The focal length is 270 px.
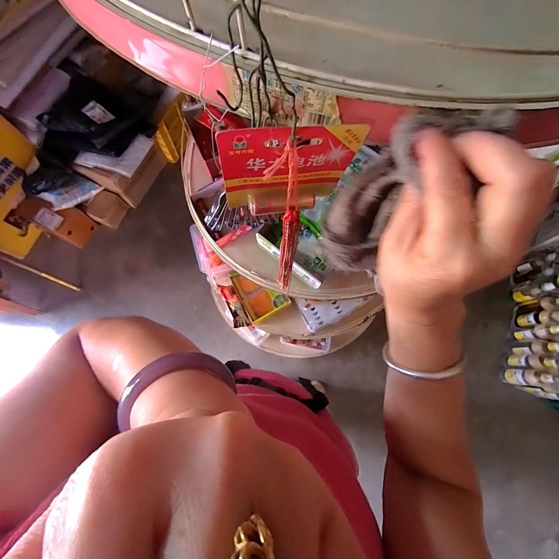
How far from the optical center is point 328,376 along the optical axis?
56.23 inches

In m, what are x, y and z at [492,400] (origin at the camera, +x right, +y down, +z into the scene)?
(0.968, 0.551, 1.243)

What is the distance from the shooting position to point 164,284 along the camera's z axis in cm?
145.6

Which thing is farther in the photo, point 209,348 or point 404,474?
point 209,348

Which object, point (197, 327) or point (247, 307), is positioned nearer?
point (247, 307)

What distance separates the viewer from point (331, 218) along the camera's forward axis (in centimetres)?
20.6

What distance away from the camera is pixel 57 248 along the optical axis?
1608 millimetres

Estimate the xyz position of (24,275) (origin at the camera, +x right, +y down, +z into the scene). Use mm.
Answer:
(-1302, -21, 1395)

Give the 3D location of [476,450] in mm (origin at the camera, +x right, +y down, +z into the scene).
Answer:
(873, 757, 1209)

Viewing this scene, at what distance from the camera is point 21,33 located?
43.80 inches

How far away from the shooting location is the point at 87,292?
59.46 inches

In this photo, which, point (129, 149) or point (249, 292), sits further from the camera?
point (129, 149)

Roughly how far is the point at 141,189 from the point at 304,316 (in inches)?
50.43

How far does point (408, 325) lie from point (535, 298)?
147.8cm

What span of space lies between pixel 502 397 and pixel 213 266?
139.5 cm

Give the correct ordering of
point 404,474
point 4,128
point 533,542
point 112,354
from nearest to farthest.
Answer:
point 112,354 → point 404,474 → point 533,542 → point 4,128

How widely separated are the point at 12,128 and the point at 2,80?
18.5 centimetres

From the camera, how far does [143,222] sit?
4.853ft

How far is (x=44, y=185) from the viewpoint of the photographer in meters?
1.34

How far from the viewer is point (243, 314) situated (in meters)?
0.83

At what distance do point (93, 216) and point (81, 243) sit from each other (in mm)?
167

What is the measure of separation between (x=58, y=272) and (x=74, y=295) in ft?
0.52

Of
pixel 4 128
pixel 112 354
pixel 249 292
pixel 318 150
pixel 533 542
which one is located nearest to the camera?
pixel 318 150
